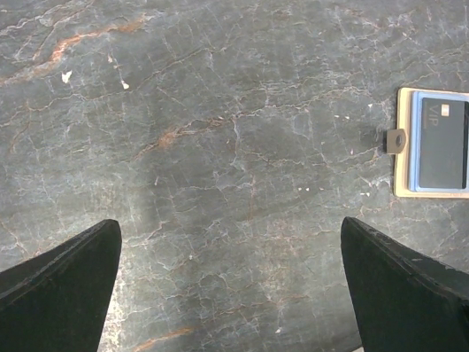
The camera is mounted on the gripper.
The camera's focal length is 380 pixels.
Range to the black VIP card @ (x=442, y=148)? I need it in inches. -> 14.5 inches
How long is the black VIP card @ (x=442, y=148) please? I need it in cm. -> 8.5 centimetres
